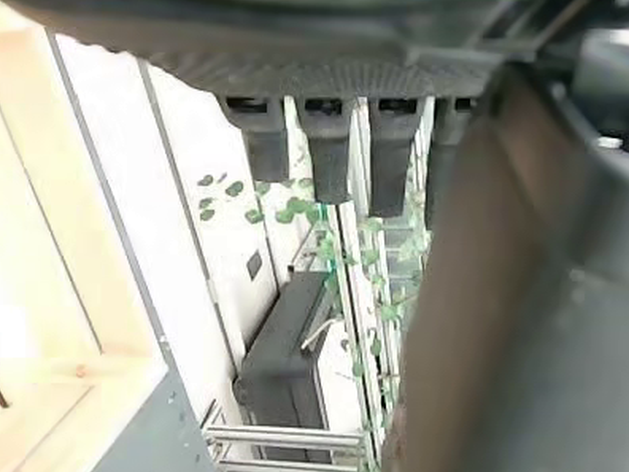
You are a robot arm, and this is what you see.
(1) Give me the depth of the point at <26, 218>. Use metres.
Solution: ~0.45m.
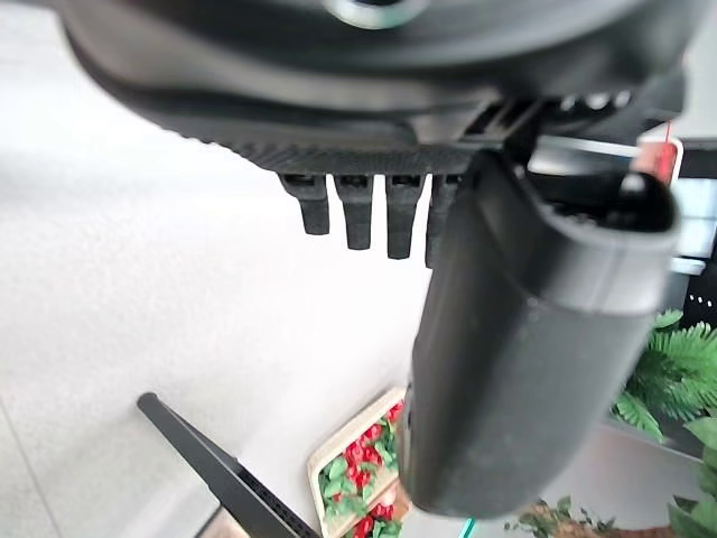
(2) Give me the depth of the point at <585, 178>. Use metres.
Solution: ~0.06m.
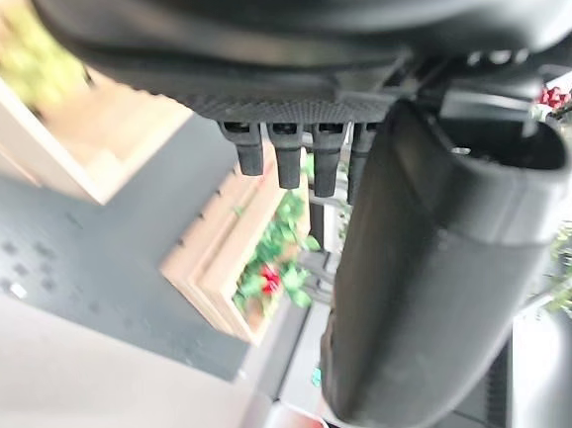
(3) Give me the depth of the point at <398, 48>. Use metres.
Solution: ~0.05m.
